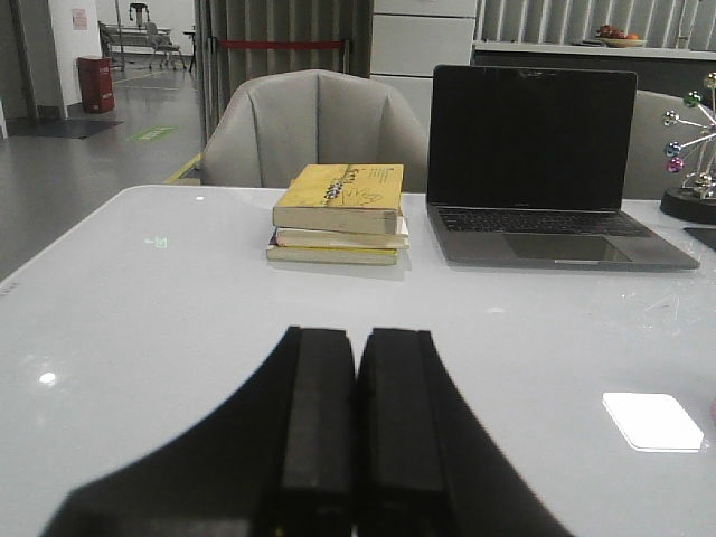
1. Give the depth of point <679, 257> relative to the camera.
67.6 centimeters
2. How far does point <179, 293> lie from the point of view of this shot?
56.4 centimeters
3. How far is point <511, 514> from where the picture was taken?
6.6 centimeters
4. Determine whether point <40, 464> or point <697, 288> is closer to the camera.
Point <40, 464>
